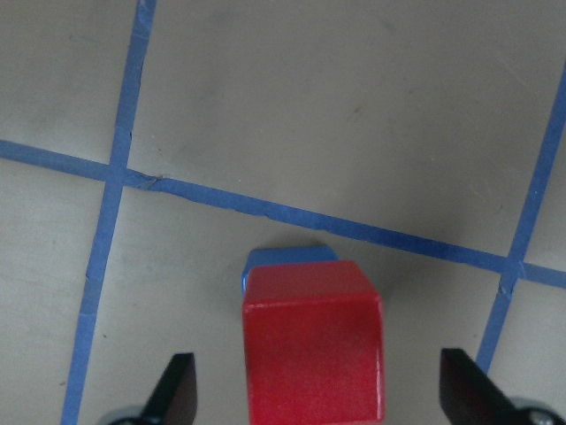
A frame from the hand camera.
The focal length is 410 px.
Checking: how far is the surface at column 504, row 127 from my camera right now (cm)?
about 23.2 centimeters
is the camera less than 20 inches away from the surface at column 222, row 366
yes
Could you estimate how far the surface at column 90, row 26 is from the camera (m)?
about 0.220 meters
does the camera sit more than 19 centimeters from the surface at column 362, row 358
no
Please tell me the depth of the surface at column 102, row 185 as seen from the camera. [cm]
about 23.1 centimeters
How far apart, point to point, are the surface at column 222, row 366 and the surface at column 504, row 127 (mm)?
about 214 millimeters
